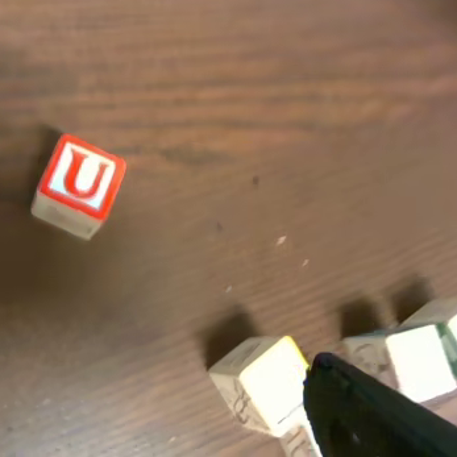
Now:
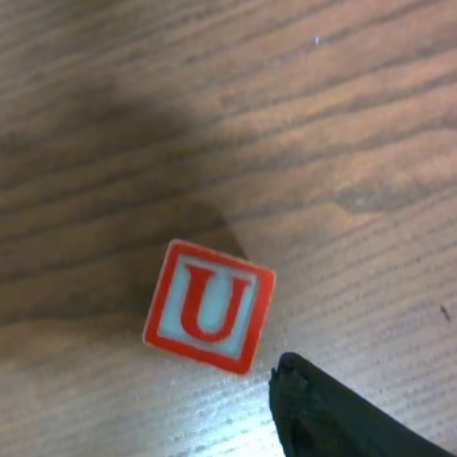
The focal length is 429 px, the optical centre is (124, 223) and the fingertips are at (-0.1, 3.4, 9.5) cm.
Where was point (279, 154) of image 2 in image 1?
[129, 120]
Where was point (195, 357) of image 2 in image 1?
[71, 205]
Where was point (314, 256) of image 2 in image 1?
[144, 183]
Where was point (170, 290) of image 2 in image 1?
[59, 163]
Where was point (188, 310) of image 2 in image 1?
[70, 176]
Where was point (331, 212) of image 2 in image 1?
[157, 160]
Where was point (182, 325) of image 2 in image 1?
[64, 185]
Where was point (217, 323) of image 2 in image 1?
[87, 187]
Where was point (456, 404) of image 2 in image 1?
[223, 281]
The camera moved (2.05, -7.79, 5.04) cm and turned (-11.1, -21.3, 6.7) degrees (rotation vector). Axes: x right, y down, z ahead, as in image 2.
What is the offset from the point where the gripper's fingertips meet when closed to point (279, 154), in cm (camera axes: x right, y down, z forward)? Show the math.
In image 1: (129, 120)
Lens distortion: small
Without the rotation = (129, 120) rotated by (11.1, 21.3, -6.7) degrees = (284, 4)
Parallax in y = 4 - 154 = -150 px
Pixels from centre = 4 - 223 = -219 px
Depth = (focal length * move down - pixels from centre * move ahead) / parallax = (429 * (-7.79) - (-219) * 5.04) / (-150) = (-3341.91 - (-1103.76)) / (-150) = -2238.15 / (-150) = 14.9 cm
Right of the camera = (x - centre x) * depth / focal length = (279 - 124) * 14.9 / 429 = 5.4 cm
Down from the camera = (y - centre y) * depth / focal length = (154 - 223) * 14.9 / 429 = -2.4 cm
Offset = (right, down, depth) - fingertips = (5.4, -2.4, 14.9) - (-0.1, 3.4, 9.5) = (5.5, -5.8, 5.4) cm
Between the fingers? no
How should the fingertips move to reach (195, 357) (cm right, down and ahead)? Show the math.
In image 1: (71, 205)
Lens distortion: small
Without the rotation = (71, 205) rotated by (11.1, 21.3, -6.7) degrees = (227, 115)
Parallax in y = 115 - 357 = -242 px
Pixels from centre = 115 - 223 = -108 px
Depth = (focal length * move down - pixels from centre * move ahead) / parallax = (429 * (-7.79) - (-108) * 5.04) / (-242) = (-3341.91 - (-544.32)) / (-242) = -2797.59 / (-242) = 11.6 cm
Right of the camera = (x - centre x) * depth / focal length = (195 - 124) * 11.6 / 429 = 1.9 cm
Down from the camera = (y - centre y) * depth / focal length = (357 - 223) * 11.6 / 429 = 3.6 cm
Offset = (right, down, depth) - fingertips = (1.9, 3.6, 11.6) - (-0.1, 3.4, 9.5) = (2.0, 0.2, 2.1) cm
Between the fingers? no
